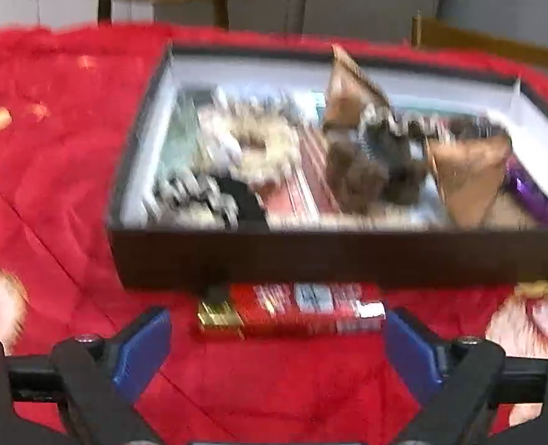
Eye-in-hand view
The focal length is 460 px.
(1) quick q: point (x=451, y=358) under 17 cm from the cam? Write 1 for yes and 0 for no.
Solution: 1
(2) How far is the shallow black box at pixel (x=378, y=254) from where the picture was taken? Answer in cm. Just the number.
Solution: 20.2
